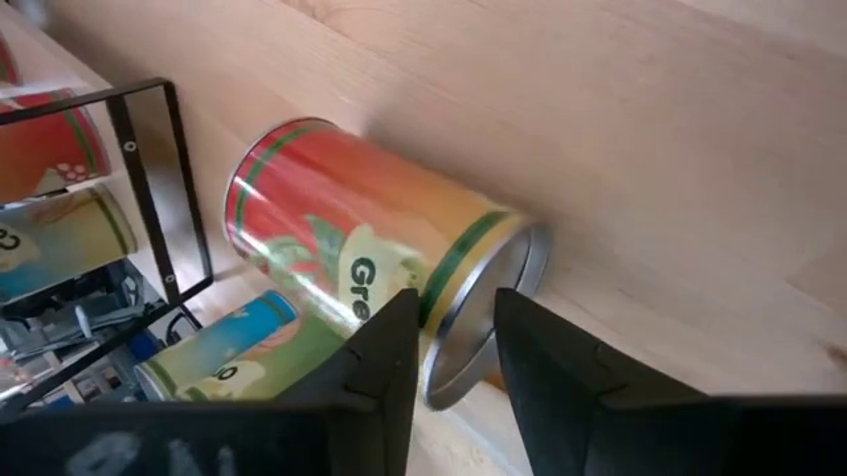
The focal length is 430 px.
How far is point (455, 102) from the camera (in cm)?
15.0
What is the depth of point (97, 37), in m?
0.361
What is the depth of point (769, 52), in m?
0.091
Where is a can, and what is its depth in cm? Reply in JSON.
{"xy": [354, 225], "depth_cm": 12.4}
